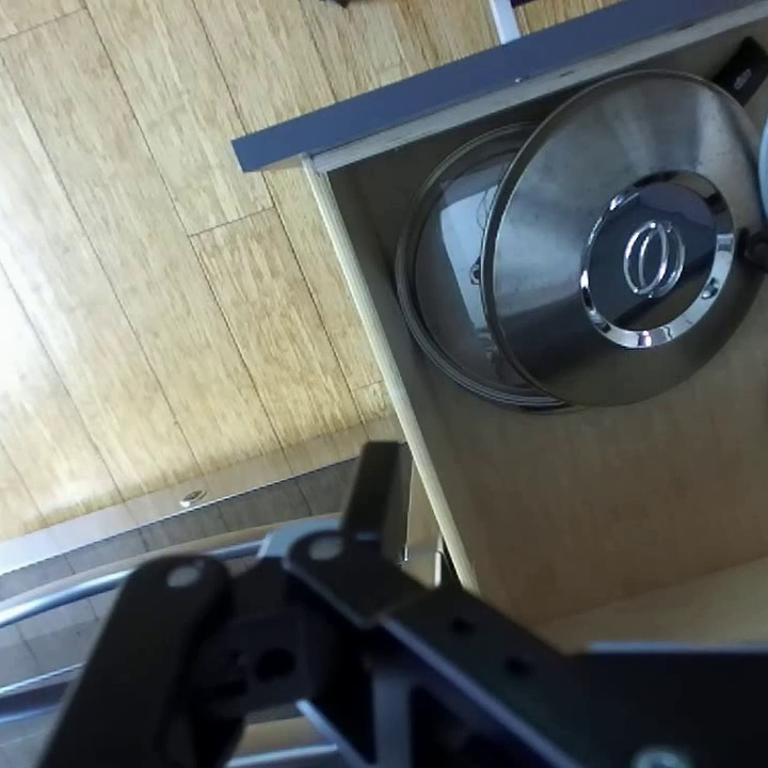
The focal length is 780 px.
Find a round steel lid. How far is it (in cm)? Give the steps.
Location: (621, 284)
Edges: (486, 238), (739, 238)
Apparent size = 739 - 486 = 253 px
Actual size ≈ 20.5 cm
Depth = focal length * actual size / apparent size = 780 * 20.5 / 253 = 63.2 cm
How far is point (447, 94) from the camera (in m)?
0.434
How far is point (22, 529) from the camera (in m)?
1.335
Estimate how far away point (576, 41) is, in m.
0.426
